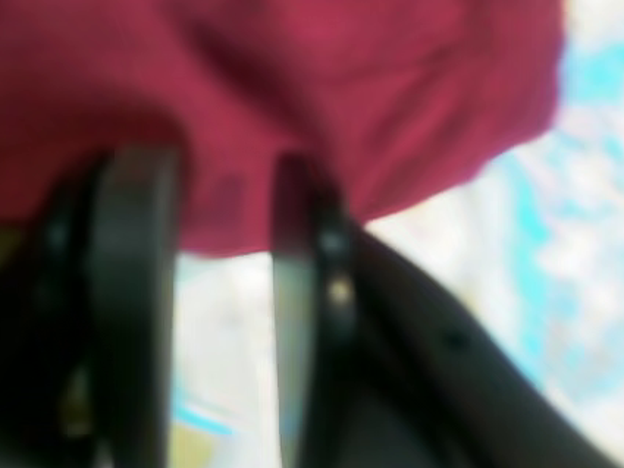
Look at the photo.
Prompt: What's the spatial distance between the spot at <314, 55> and the spot at <245, 313> in cm? Answer in a sentence.
Response: In the real scene, the spot at <314, 55> and the spot at <245, 313> are separated by 5.1 cm, point to point.

Prompt: Along the viewing direction, how far away is the spot at <147, 358> in cm? Answer in a sentence.
Response: From the lens, the spot at <147, 358> is about 8.8 cm away.

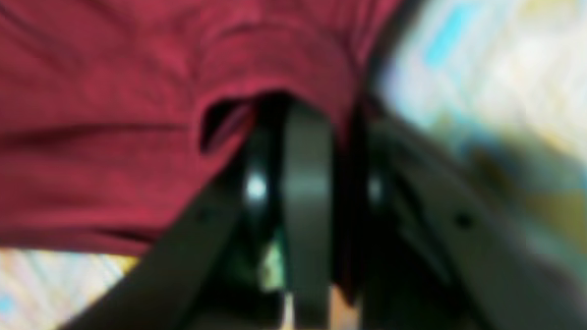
Prompt: What's the spatial distance between the spot at <314, 158> and the spot at <145, 312> in cm? Answer in a sentence.
Response: In the real scene, the spot at <314, 158> and the spot at <145, 312> are separated by 3.8 cm, point to point.

Prompt: Along the viewing direction, how far away is the spot at <309, 224> in cm? Answer in a sentence.
Response: From the lens, the spot at <309, 224> is about 9.2 cm away.

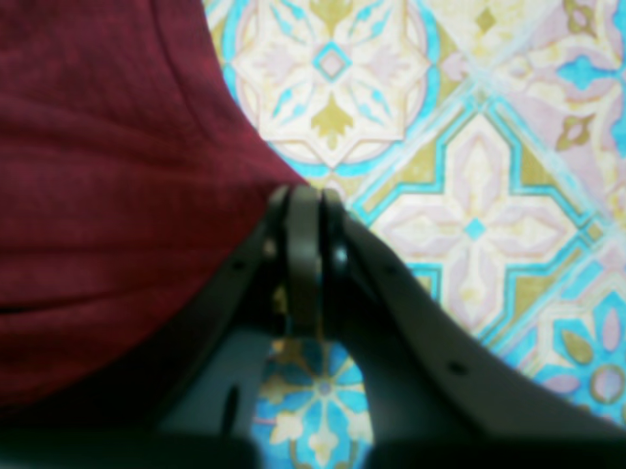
Prompt: What's the spatial distance between the spot at <433, 311> and the spot at <304, 153> in cm? Answer in a sentence.
Response: In the real scene, the spot at <433, 311> and the spot at <304, 153> are separated by 9.0 cm, point to point.

Prompt: Along the viewing direction, how far away is the spot at <433, 311> in cm? Answer in a sentence.
Response: From the lens, the spot at <433, 311> is about 7.1 cm away.

